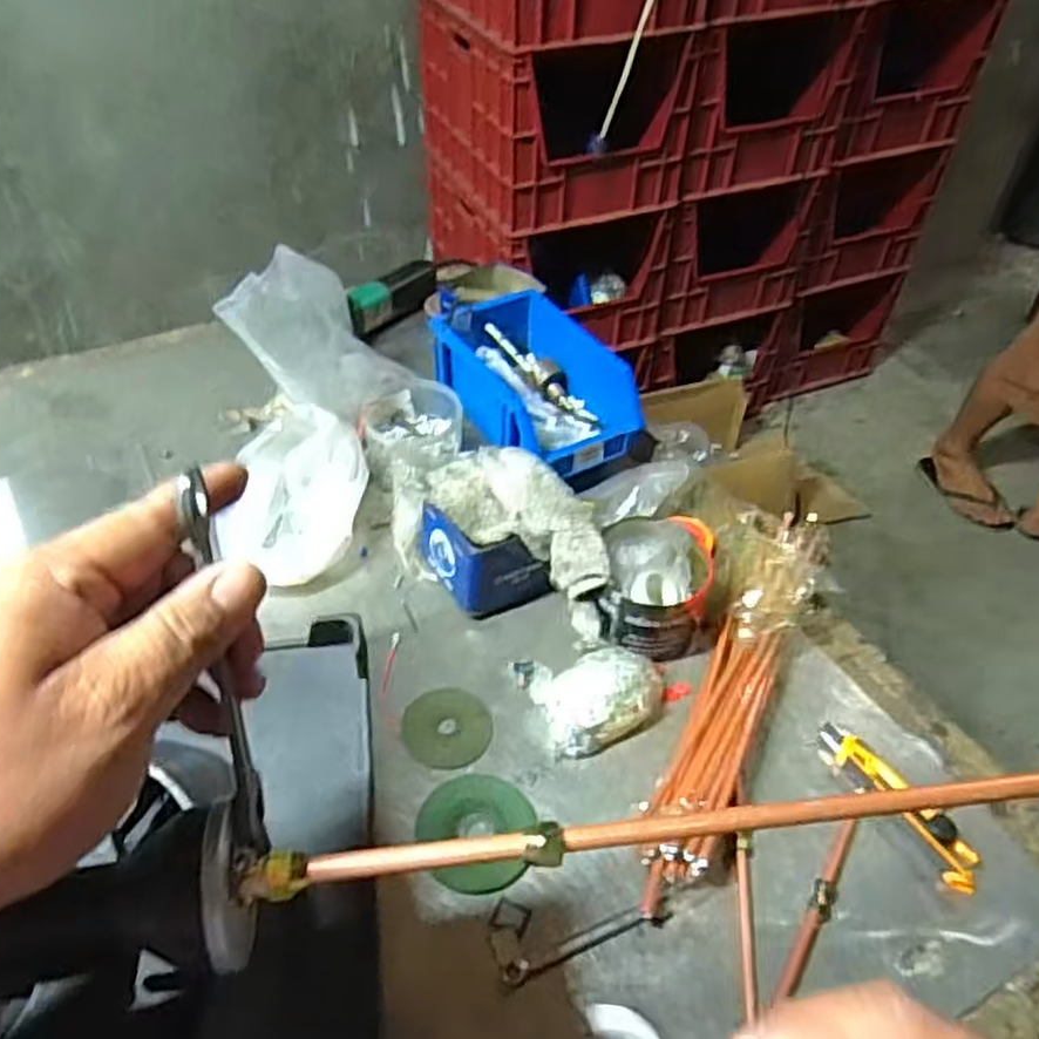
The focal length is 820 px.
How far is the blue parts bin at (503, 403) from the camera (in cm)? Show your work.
Edge pixels: (443, 311), (623, 459)
Real span across the line of sight ~ 28.5 cm
Span in pixels = sqrt((623 - 443)**2 + (459 - 311)**2) = 233 px
Distance = focal length * real span / span in pixels = 820 * 28.5 / 233 = 100.3 cm
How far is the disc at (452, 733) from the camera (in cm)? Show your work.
Edge pixels: (400, 728), (493, 728)
Real span across the line of sight ~ 8.4 cm
Span in pixels = 493 - 400 = 93 px
Distance = focal length * real span / span in pixels = 820 * 8.4 / 93 = 74.1 cm
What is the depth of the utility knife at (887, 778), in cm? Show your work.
Edge pixels: (821, 724), (974, 881)
Real span across the line of sight ~ 18.4 cm
Span in pixels = sqrt((974 - 821)**2 + (881 - 724)**2) = 219 px
Distance = focal length * real span / span in pixels = 820 * 18.4 / 219 = 68.9 cm
